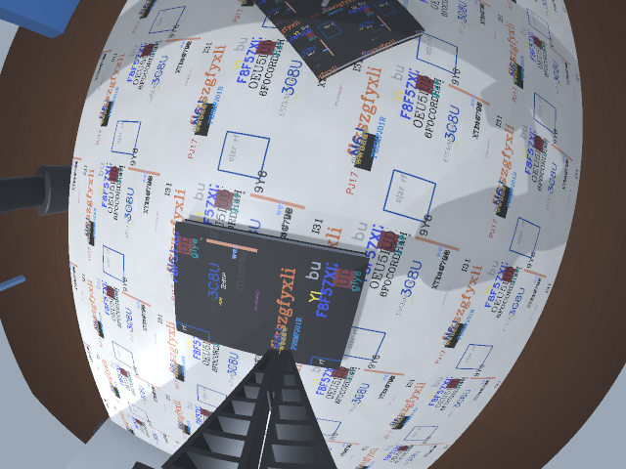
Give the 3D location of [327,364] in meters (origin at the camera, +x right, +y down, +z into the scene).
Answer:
(0.016, 0.148, 0.258)

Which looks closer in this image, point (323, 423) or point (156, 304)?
point (156, 304)

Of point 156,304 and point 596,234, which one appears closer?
point 156,304

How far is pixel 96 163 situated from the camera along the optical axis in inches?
9.86

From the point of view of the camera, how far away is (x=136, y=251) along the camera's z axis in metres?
0.269

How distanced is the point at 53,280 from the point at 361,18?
2.264m

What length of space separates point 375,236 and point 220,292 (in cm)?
17.1

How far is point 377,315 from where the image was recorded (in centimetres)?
26.4

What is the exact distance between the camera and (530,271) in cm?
24.3

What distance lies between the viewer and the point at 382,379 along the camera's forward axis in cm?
28.1

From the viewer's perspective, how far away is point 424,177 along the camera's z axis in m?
0.234

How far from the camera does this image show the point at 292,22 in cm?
19.9

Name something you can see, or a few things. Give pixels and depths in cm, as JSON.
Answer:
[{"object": "book", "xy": [266, 292], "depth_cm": 24.5}]

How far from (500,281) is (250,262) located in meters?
0.297

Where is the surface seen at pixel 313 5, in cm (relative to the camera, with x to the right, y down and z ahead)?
(0.1, -25.1, 19.3)

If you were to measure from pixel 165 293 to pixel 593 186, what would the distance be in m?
1.967

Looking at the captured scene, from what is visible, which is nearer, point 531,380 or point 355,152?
point 355,152

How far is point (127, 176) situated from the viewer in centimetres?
25.1
